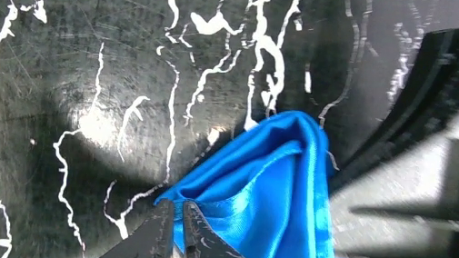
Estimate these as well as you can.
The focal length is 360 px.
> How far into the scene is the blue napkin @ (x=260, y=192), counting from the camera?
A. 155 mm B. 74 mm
A
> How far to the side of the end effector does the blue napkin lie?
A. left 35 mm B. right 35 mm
B
